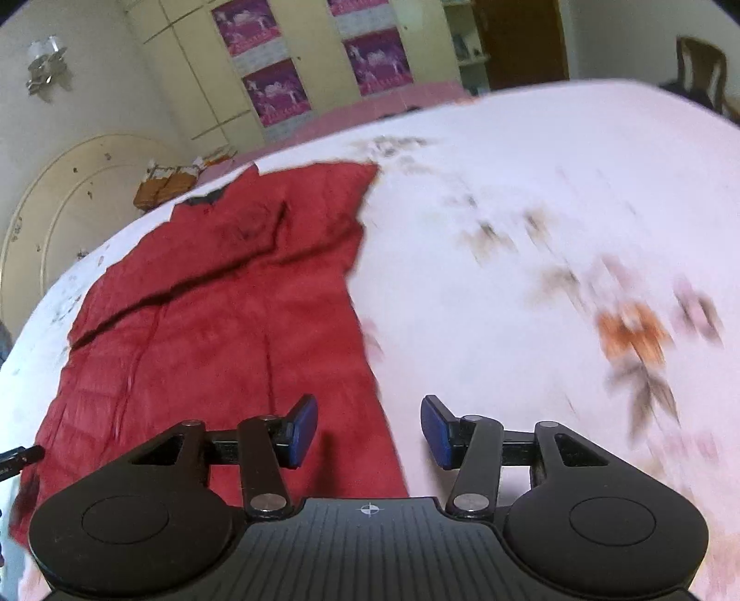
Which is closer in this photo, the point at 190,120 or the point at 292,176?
the point at 292,176

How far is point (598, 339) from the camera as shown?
20.5 centimetres

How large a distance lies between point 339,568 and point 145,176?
85.07 inches

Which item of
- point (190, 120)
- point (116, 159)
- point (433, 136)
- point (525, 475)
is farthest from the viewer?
point (190, 120)

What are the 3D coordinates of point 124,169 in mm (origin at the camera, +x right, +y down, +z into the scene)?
(-1340, -832, 1351)

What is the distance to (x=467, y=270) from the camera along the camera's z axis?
28.6 cm

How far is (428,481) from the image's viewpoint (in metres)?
0.183

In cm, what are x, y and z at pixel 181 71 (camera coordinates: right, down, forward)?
(-132.9, -175.2, 161.4)

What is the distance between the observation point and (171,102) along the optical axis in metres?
1.773

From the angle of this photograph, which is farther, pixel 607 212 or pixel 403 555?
pixel 607 212

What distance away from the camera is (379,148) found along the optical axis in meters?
0.512

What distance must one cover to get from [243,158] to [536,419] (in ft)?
6.755

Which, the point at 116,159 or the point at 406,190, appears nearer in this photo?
the point at 406,190

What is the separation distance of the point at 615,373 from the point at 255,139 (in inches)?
101.46

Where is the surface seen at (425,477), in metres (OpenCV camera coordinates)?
(0.031, 0.090, 0.186)

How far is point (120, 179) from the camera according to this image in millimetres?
1328

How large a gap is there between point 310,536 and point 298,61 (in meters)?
2.493

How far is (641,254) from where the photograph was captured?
0.236 metres

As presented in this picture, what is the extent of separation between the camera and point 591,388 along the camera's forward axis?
0.610ft

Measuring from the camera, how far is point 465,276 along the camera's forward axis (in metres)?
0.283

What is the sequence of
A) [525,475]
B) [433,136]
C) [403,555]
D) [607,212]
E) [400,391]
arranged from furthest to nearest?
[433,136] → [607,212] → [400,391] → [525,475] → [403,555]

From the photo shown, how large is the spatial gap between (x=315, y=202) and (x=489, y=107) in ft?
1.464

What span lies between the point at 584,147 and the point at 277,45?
2211 millimetres
